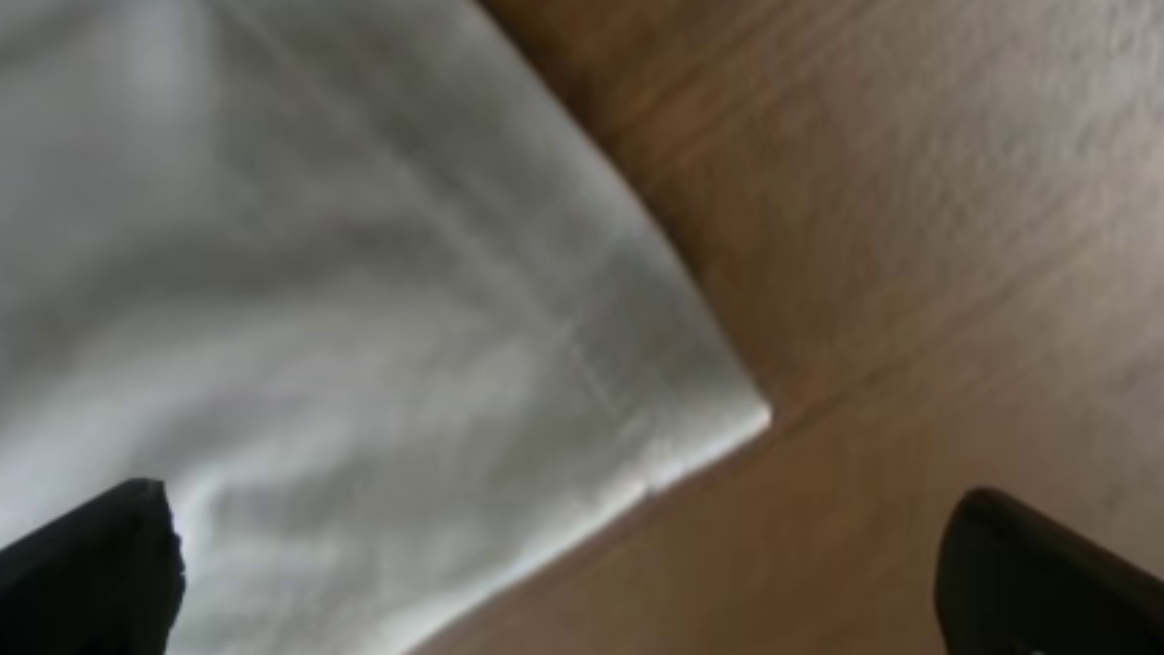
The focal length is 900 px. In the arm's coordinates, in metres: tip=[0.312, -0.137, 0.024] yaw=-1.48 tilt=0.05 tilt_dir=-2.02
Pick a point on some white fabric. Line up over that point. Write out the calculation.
White fabric: at (158, 208)
Spot straight below the gripper: (549, 344)
Gap right in the picture ≈ -0.050 m
Gap up in the picture ≈ 0.022 m
Picture right, in the arm's axes = (cos(yaw), sin(yaw)) = (cos(-1.48), sin(-1.48)) = (0.091, -0.996)
Picture up, in the arm's axes = (-sin(yaw), cos(yaw)) = (0.996, 0.091)
Move = gap right · picture right + gap up · picture up = -0.050 · (0.091, -0.996) + 0.022 · (0.996, 0.091) = (0.017, 0.052) m
Target = tip + move = (0.312, -0.137) + (0.017, 0.052) = (0.329, -0.085) m
Distance to move = √(0.017² + 0.052²) = 0.055 m
Lined up before moving (within 0.02 m)? 0.055 ≥ 0.02, so no
